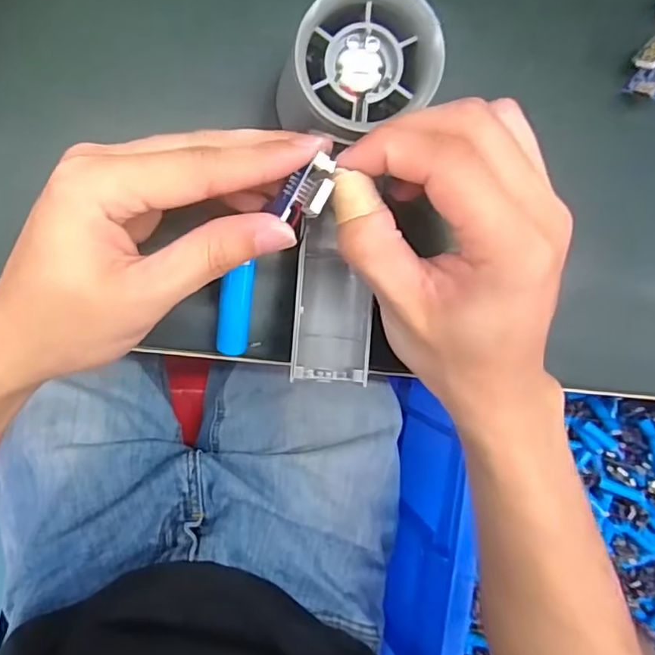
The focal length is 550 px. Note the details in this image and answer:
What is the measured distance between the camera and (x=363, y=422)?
45.8 centimetres

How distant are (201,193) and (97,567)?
347mm

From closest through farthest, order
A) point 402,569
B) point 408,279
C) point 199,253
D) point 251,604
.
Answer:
point 199,253
point 408,279
point 251,604
point 402,569

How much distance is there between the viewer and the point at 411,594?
0.483 meters

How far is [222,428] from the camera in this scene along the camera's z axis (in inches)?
18.84

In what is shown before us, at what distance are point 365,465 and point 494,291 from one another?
0.270 metres

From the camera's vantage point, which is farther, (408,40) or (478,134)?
(408,40)

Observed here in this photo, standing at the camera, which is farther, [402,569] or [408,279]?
[402,569]

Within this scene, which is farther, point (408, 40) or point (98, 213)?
point (408, 40)

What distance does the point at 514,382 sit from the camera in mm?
235

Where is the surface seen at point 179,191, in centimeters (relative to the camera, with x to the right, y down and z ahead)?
(-5.2, -4.7, 18.1)

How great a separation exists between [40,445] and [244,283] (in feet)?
0.903

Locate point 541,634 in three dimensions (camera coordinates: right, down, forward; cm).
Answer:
(9.9, 15.1, 30.2)

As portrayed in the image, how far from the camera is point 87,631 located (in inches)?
13.81

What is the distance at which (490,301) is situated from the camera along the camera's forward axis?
204 mm

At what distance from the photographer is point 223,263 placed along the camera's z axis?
0.198 meters

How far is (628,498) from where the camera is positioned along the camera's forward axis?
2.531 feet

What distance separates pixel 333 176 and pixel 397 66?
59 millimetres

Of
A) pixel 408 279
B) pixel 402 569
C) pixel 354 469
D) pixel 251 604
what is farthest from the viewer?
pixel 402 569

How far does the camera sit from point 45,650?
33.0 centimetres

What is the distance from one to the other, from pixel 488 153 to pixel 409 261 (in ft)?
0.144

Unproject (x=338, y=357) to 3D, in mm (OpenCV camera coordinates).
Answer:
(1, 13, 254)

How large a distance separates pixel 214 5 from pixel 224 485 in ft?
1.090
